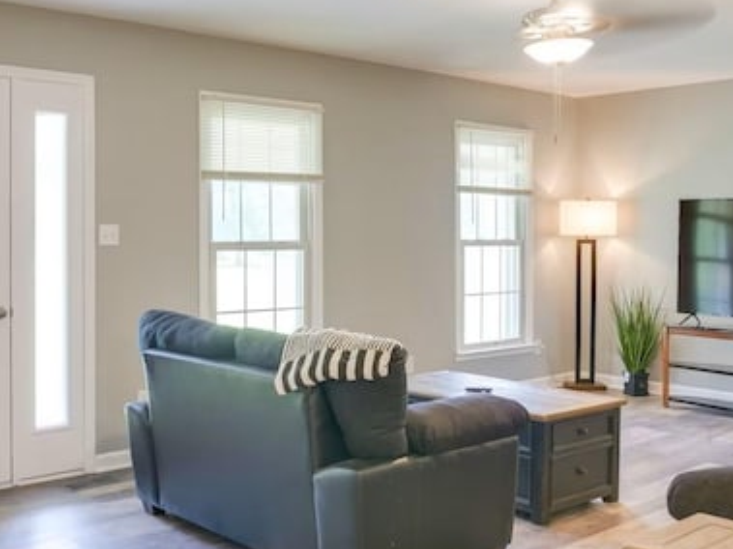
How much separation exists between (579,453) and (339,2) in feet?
7.83

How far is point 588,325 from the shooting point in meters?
7.50

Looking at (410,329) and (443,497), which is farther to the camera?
(410,329)

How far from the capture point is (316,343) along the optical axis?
303cm

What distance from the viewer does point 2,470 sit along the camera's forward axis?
14.3ft

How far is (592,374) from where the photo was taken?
727cm

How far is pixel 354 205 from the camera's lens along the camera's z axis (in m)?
5.88

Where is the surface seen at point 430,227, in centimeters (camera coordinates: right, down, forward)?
(45, -34, 639)

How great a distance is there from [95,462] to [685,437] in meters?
3.47

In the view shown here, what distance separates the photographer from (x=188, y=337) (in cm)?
361

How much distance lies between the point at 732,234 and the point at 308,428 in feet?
14.3

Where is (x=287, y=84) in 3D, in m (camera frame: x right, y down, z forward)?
(-0.48, -1.16, 5.46)

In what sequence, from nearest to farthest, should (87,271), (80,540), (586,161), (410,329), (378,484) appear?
(378,484), (80,540), (87,271), (410,329), (586,161)

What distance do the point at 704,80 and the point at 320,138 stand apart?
2977 mm

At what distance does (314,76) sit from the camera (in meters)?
5.60

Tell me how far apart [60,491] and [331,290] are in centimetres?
213

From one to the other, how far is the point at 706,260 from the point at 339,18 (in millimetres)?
3369

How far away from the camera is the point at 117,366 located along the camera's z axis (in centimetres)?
476

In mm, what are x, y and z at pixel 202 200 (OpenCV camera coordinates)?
(-934, -423, 5085)

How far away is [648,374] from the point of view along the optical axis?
716 cm

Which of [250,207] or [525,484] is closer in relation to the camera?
[525,484]

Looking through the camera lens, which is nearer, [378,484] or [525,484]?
[378,484]

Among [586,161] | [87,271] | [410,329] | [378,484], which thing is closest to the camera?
[378,484]
